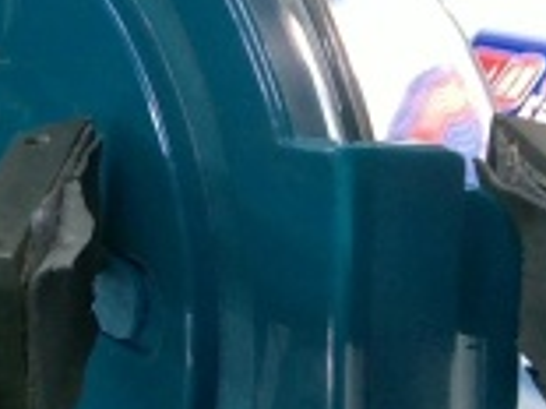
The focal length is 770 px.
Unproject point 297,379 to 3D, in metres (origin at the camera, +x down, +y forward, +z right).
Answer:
(0.016, 0.074, 0.002)

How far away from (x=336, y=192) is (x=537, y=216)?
28mm

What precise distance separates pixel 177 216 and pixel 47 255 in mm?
14

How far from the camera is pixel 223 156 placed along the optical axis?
0.256 feet

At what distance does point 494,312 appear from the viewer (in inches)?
3.43

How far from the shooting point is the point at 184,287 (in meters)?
0.082

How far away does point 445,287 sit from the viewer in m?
0.075

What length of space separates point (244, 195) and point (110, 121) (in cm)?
2.4

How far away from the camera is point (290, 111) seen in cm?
7.3

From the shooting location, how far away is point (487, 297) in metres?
0.086

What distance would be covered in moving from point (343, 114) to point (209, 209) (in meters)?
0.017

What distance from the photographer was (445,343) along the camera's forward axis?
7.6 cm

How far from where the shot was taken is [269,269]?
2.97 inches

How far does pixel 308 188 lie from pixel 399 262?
11mm

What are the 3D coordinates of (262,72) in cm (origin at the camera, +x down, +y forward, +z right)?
(-1.3, 7.4, -0.1)

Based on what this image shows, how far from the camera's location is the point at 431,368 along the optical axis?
0.075m

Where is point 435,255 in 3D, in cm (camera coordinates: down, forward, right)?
(0.5, 7.3, 1.5)
